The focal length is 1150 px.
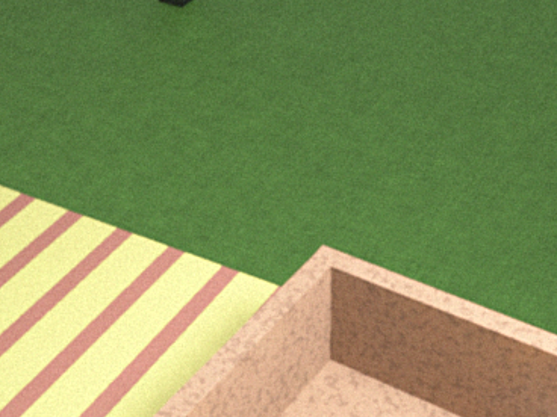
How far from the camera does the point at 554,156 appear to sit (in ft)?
7.677

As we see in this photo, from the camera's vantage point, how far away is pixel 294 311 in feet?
2.016

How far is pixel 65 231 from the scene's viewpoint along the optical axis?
2.587ft

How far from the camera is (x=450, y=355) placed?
0.620 m

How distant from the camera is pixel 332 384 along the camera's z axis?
0.662 meters
